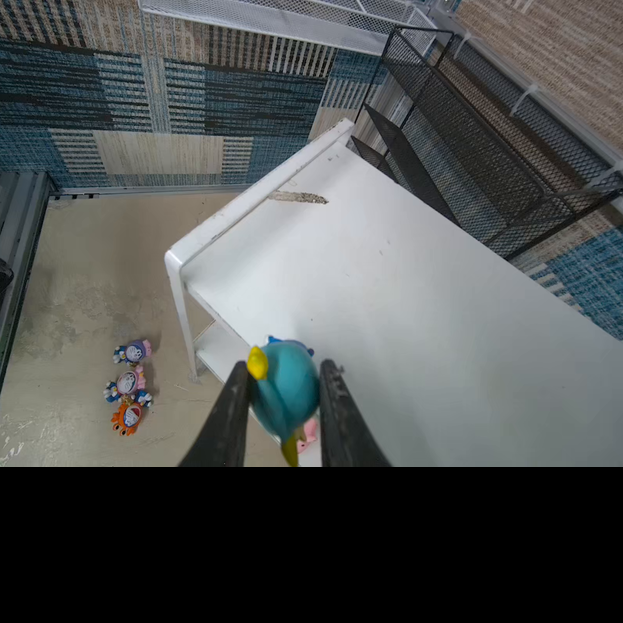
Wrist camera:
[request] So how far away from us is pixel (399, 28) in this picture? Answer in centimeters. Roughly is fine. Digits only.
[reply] 42
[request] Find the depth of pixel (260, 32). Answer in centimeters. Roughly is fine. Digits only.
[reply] 36
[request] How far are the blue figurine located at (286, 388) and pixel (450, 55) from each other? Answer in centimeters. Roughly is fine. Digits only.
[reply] 56
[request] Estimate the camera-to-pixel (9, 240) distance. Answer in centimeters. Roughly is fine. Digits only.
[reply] 41
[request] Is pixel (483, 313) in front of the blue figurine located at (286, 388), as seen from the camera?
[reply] Nope.
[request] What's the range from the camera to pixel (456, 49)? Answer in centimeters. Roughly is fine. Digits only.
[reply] 46
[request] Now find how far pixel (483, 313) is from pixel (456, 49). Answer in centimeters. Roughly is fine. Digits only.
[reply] 44
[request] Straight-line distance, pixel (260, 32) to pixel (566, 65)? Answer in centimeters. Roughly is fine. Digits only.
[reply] 41
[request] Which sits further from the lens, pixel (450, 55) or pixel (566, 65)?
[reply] pixel (450, 55)
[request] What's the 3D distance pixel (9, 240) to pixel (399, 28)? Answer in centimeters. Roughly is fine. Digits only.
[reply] 73
